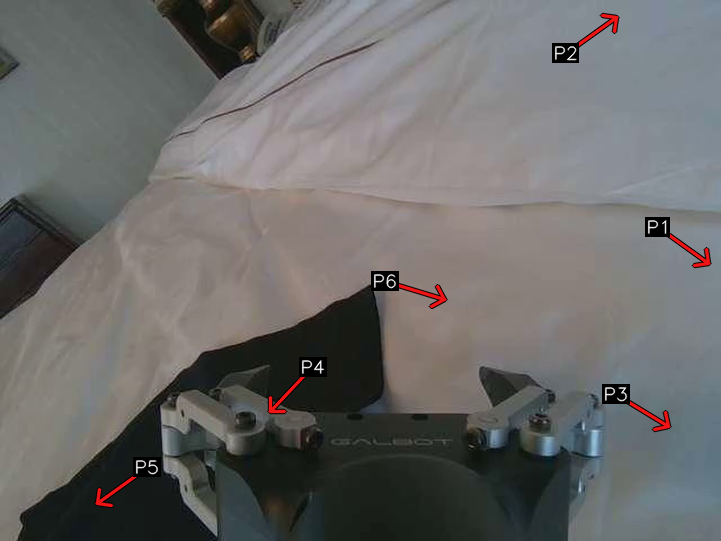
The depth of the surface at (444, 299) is 0.282 meters.
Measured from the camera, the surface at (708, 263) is 0.186 meters away.
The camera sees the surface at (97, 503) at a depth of 0.324 meters.
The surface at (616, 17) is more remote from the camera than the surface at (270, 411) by 0.109 meters.
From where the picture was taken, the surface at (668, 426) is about 0.168 meters away.
